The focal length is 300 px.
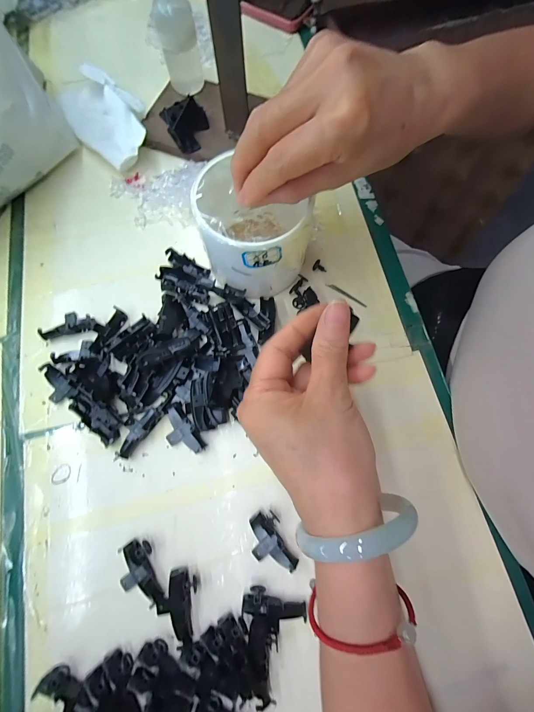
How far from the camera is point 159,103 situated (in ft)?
1.022

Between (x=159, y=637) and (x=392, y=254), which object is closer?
(x=159, y=637)

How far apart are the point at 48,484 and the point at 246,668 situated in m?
0.180

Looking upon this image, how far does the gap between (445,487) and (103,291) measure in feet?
1.054

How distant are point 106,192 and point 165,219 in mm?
69

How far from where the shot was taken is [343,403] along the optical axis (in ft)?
0.497

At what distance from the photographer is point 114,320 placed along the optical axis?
0.249 metres

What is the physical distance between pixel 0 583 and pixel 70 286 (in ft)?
0.743

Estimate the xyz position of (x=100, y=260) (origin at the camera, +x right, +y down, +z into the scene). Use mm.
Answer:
(-154, -89, 278)

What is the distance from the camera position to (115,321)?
249mm

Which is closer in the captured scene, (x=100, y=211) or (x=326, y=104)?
(x=326, y=104)

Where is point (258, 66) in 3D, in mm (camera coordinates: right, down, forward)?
(-10, -343, 355)

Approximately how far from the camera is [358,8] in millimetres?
448

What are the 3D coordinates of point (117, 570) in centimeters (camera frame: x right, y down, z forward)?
(-10.2, 14.7, 20.5)

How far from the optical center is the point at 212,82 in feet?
1.081

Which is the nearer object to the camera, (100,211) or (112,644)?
(112,644)

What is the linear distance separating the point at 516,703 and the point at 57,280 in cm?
44.3

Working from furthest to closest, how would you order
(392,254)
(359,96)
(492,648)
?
(392,254)
(492,648)
(359,96)

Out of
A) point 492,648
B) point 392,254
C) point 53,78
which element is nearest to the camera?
point 492,648

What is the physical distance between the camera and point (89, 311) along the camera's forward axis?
10.24 inches

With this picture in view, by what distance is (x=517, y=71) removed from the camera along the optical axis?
8.12 inches

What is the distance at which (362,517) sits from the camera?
13.2 centimetres

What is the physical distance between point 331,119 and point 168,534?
0.878 ft
